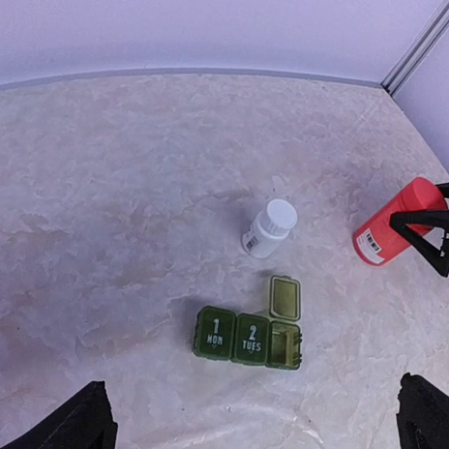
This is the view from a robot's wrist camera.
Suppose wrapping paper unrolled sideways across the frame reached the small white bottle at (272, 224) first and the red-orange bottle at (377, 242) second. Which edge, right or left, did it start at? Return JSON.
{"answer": "left"}

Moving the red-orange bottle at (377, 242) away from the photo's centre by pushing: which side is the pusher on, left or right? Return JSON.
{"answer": "left"}

